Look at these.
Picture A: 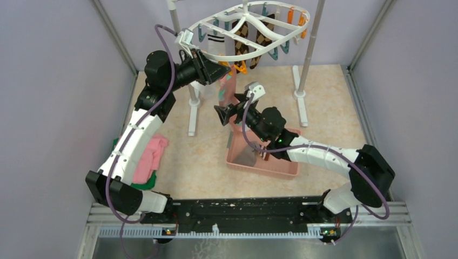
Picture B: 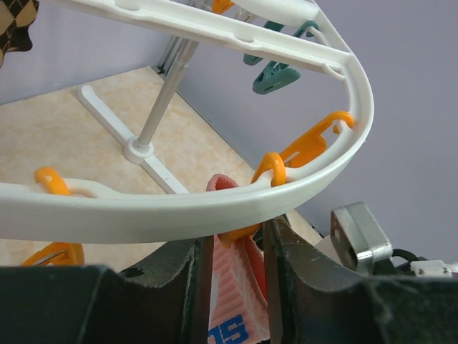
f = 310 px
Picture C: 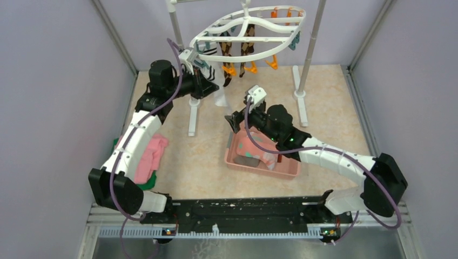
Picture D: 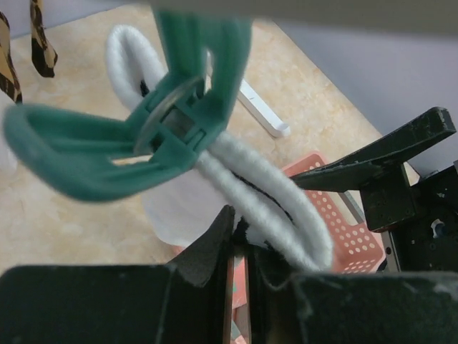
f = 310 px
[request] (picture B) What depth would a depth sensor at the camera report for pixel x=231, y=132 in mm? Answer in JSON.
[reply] {"value_mm": 943}
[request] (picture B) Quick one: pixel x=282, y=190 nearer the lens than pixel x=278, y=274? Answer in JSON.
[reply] {"value": false}
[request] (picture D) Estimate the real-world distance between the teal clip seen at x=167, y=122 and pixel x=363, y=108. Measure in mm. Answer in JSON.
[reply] {"value_mm": 780}
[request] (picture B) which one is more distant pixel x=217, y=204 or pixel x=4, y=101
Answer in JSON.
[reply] {"value": "pixel x=4, y=101"}
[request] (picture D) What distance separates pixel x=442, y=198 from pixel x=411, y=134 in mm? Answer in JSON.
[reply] {"value_mm": 52}
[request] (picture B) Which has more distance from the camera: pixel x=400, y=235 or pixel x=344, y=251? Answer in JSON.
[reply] {"value": "pixel x=400, y=235"}
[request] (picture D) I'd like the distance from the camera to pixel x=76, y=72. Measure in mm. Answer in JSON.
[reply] {"value_mm": 497}
